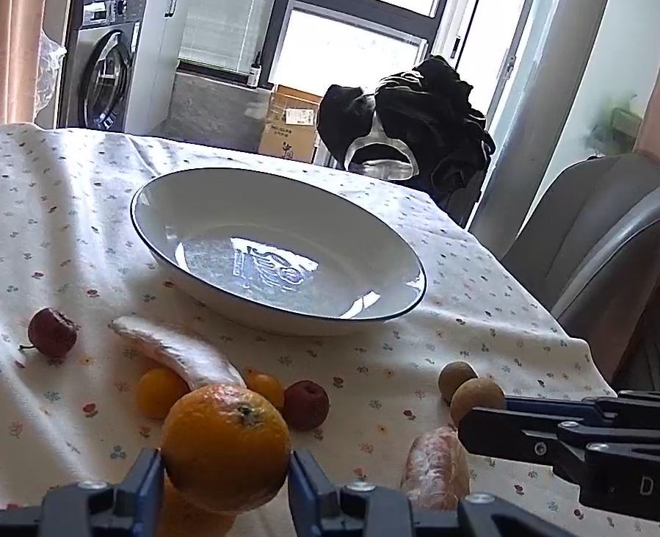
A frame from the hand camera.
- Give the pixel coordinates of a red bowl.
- This photo doesn't show any red bowl.
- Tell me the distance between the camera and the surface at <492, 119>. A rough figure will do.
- Roughly 1.7 metres.
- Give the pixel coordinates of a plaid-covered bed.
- The camera can't see the plaid-covered bed from here.
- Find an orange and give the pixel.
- <225, 458>
